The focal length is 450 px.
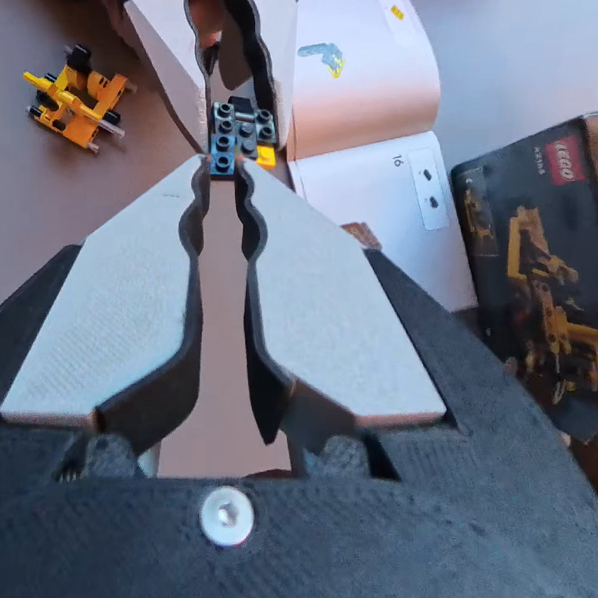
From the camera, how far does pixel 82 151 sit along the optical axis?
0.27 m

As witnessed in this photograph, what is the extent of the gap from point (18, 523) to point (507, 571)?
0.05m

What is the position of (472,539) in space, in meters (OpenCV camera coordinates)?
(0.017, 0.024, 0.058)

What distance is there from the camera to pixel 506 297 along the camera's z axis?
0.943 feet

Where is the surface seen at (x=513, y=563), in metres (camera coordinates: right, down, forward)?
(0.021, 0.025, 0.057)

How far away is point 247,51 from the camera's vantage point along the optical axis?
0.556 feet

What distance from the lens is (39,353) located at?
7.0 centimetres

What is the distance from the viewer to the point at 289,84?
0.17m

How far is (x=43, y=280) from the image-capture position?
0.08m

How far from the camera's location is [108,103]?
26.1cm

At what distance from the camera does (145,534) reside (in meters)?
0.05

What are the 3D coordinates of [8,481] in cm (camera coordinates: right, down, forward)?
(-3.7, 2.2, 5.7)

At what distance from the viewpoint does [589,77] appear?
1.061 ft
